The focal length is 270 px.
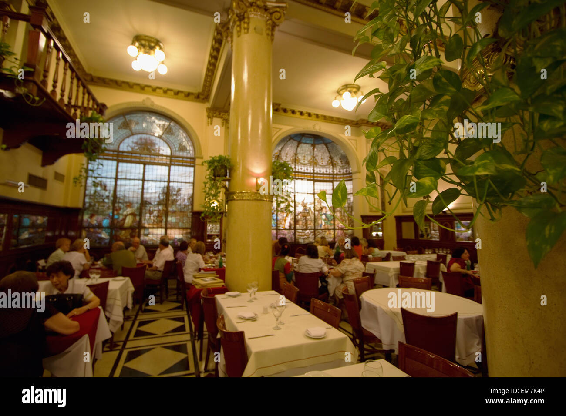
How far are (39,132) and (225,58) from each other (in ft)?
12.7

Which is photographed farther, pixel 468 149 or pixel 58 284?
pixel 58 284

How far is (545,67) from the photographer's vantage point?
40 cm

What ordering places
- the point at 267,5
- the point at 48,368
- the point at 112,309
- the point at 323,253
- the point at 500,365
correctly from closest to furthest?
the point at 500,365, the point at 48,368, the point at 112,309, the point at 267,5, the point at 323,253

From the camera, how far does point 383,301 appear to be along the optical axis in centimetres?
308

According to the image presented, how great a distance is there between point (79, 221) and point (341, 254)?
24.5 feet

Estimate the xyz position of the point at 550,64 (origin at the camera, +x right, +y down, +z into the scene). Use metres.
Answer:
(0.39, -0.21, 0.40)

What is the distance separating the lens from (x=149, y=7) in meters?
5.84

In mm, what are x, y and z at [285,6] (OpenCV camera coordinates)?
(40, -3336, 4469)

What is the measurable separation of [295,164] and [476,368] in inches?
399

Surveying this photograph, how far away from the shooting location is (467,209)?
26.5ft

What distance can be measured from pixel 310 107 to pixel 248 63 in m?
6.79

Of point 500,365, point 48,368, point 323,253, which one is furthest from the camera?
point 323,253

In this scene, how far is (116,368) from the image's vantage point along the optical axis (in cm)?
307

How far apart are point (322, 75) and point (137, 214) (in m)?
7.28

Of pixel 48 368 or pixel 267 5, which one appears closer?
pixel 48 368

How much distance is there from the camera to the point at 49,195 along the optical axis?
20.9ft

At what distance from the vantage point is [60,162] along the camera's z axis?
6.96 metres

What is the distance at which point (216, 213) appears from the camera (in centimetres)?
430

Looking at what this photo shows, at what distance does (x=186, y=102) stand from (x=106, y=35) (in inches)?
110

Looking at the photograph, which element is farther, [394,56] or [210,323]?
[210,323]

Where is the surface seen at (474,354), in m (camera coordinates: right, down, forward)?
(1.81, 1.38, 2.55)

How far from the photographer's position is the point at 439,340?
2.29 meters
